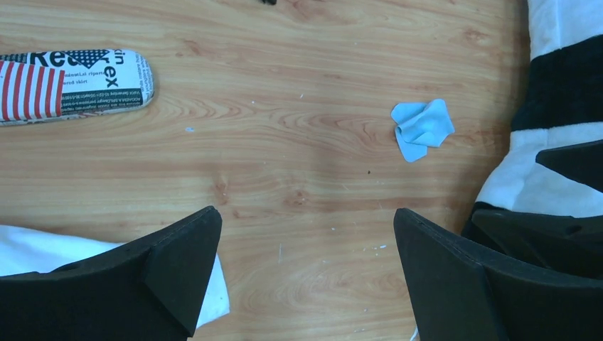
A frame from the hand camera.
In this picture, the white cloth at (x=38, y=251) is left of the gripper or right?
Left

In this picture, the light-blue cloth at (x=422, y=118) is left of the gripper or right?
Right

Estimate depth: the light-blue cloth at (x=422, y=118). Roughly is fine.
43 cm

Going 1.1 cm along the direction the fingers point: short of the white cloth at (x=38, y=251) still? (yes/no)
Yes

